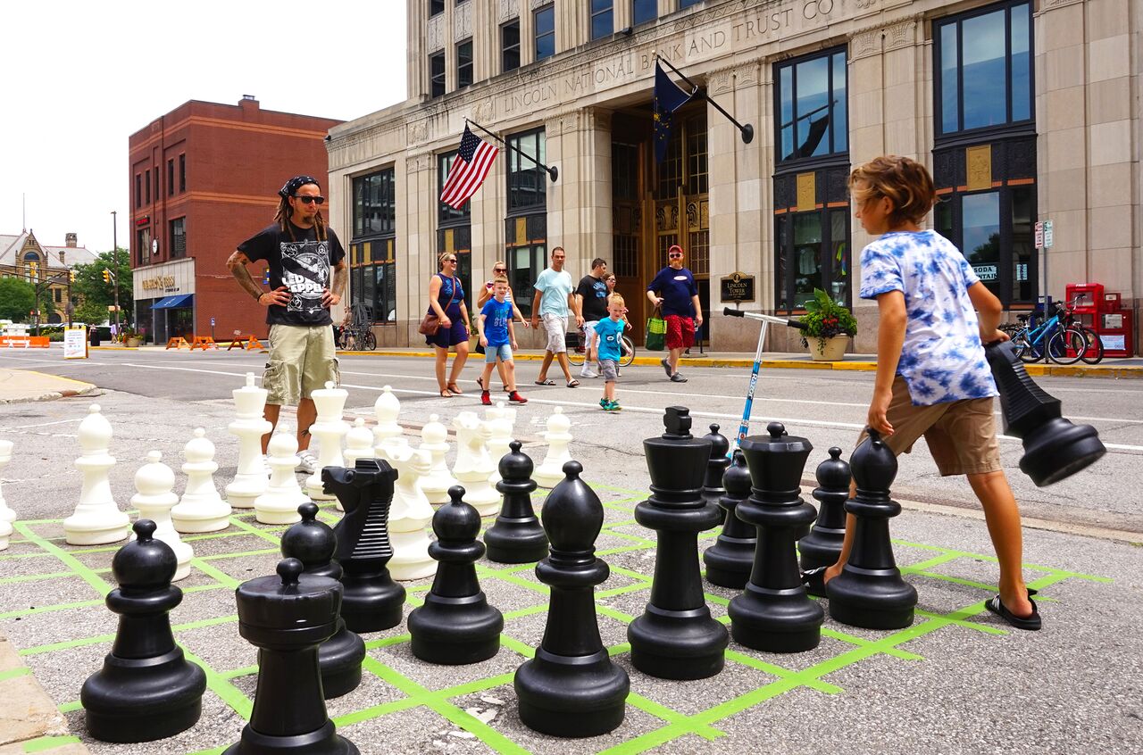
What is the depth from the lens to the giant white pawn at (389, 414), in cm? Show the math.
Edge pixels: (385, 386), (387, 443)
Actual size parallel to the image plane ~ 30.3 cm
Size in pixels = sqrt((387 - 385)**2 + (443 - 386)**2) = 57 px
Focal length ~ 900 px
Depth = focal length * actual size / size in pixels = 900 * 30.3 / 57 = 478.4 cm
